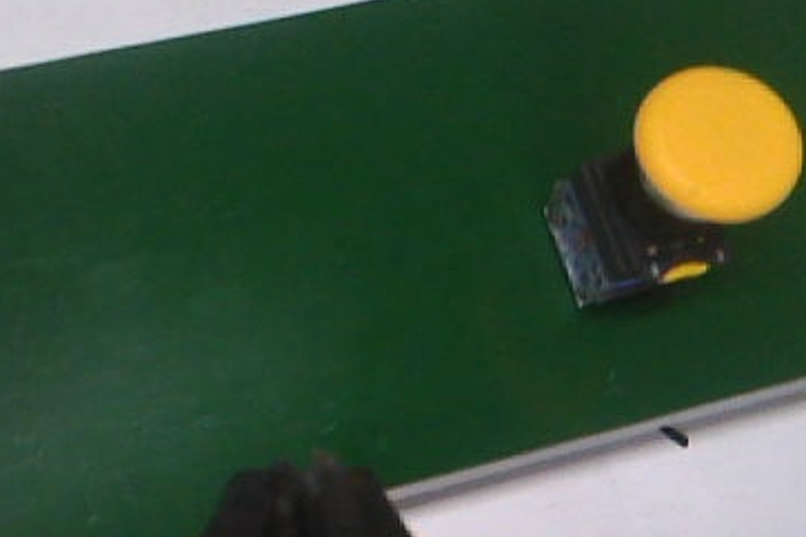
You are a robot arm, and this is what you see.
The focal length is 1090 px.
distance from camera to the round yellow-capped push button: 249 millimeters
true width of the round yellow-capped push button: 37 millimeters
